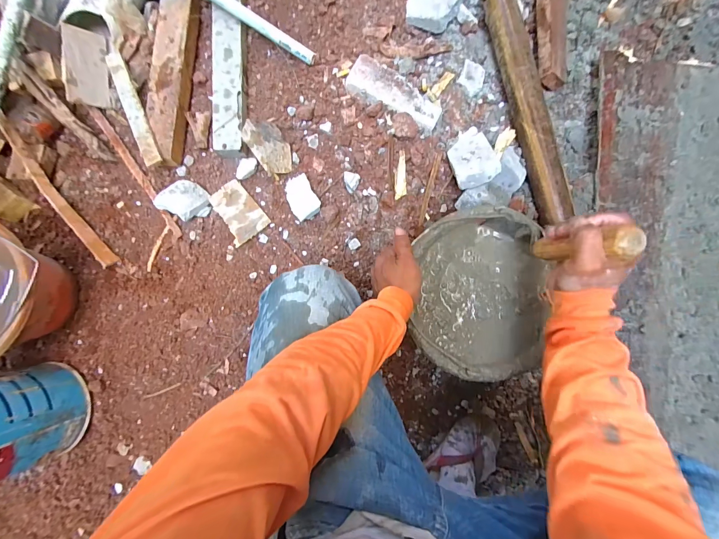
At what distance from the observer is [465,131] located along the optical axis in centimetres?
65.8

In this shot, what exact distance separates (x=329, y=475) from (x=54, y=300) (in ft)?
1.960

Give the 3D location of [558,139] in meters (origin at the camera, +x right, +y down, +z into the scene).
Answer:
(0.413, -0.269, 0.667)

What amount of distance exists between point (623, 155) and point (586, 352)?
0.487m

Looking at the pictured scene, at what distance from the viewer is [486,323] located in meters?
0.479

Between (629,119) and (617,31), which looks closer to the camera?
(629,119)

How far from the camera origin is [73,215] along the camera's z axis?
2.226ft

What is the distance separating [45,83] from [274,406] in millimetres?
855

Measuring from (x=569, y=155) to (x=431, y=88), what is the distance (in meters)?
0.316

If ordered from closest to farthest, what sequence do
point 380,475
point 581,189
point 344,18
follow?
point 380,475 < point 581,189 < point 344,18

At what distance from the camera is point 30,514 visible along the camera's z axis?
2.221ft

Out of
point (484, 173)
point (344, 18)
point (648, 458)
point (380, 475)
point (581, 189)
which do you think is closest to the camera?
point (648, 458)

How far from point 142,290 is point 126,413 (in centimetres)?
25.2

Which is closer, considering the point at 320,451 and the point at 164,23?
the point at 320,451

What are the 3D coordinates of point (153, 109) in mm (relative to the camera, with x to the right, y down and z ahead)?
(-402, -313, 629)

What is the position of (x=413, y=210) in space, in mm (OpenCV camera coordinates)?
(110, -119, 651)

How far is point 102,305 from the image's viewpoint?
2.180ft

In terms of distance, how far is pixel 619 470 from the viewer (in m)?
0.271

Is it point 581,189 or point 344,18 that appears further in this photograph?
point 344,18

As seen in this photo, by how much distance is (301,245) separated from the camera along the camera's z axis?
0.638 m

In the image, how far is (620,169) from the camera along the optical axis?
603mm

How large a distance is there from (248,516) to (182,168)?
66.6 centimetres

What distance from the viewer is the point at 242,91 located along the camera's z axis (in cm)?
64.7
